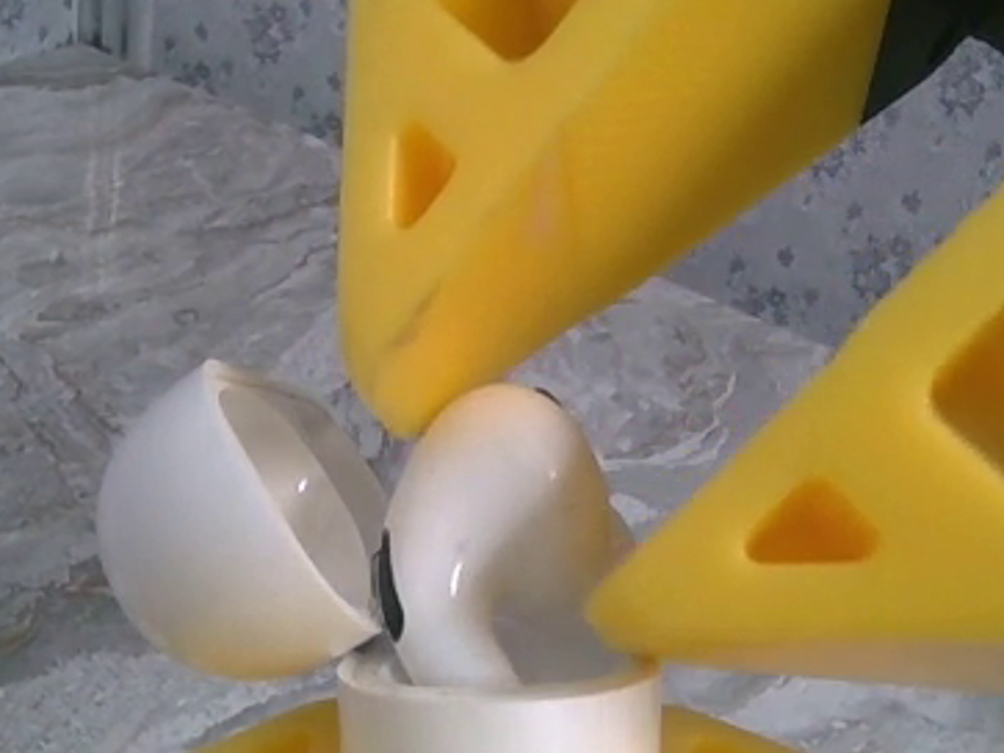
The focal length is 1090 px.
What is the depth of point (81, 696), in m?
0.361
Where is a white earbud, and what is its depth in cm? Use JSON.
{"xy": [504, 530], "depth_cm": 7.2}
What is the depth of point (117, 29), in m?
0.842
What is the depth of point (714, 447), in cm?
55.5
